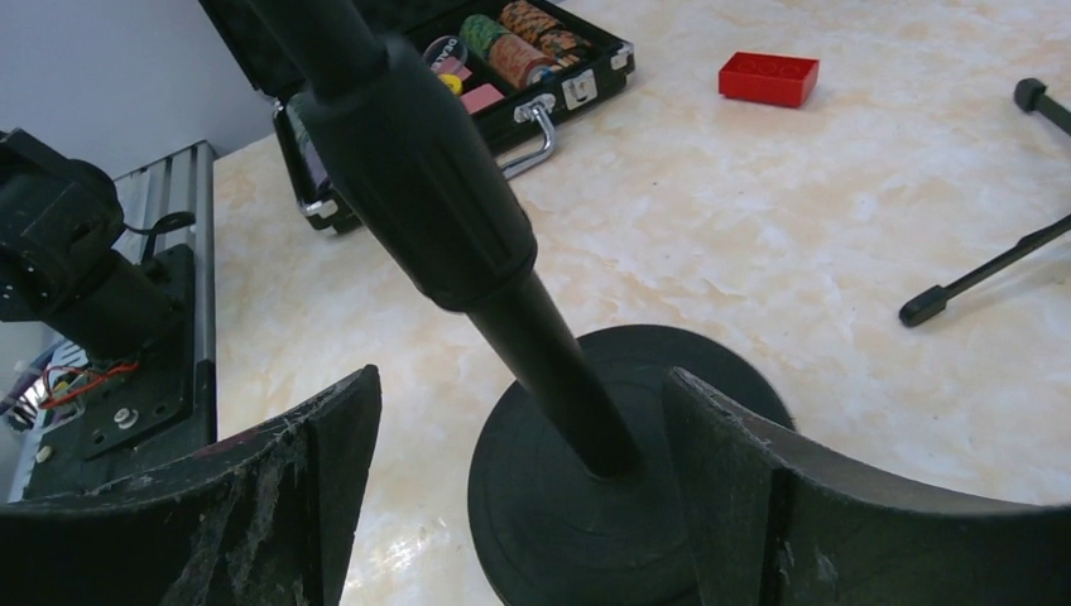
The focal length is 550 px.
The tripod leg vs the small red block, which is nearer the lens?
tripod leg

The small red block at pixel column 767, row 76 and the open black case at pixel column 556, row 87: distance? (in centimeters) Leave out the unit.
15.8

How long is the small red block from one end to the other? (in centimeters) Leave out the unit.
6.8

